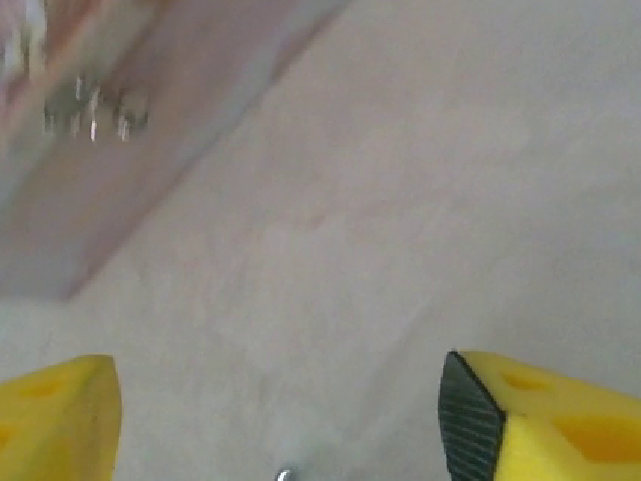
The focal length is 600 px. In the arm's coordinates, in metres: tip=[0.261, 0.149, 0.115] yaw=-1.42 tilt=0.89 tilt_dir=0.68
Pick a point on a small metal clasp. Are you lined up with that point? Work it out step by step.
Small metal clasp: pixel (94, 111)
Spot straight below the gripper: (467, 357)
Error right in the image ≈ -0.095 m
Error up in the image ≈ 0.078 m
Image right, in the arm's axes = (cos(yaw), sin(yaw)) = (cos(-1.42), sin(-1.42)) = (0.150, -0.989)
Image up, in the arm's axes = (-sin(yaw), cos(yaw)) = (0.989, 0.150)
Move = error right × image right + error up × image up = -0.095 × (0.150, -0.989) + 0.078 × (0.989, 0.150) = (0.063, 0.106) m
Goal = tip + move = (0.261, 0.149) + (0.063, 0.106) = (0.324, 0.255) m
Length of the move = √(0.063² + 0.106²) = 0.123 m
Lined up (within 0.02 m)? 0.123 ≥ 0.02, so no
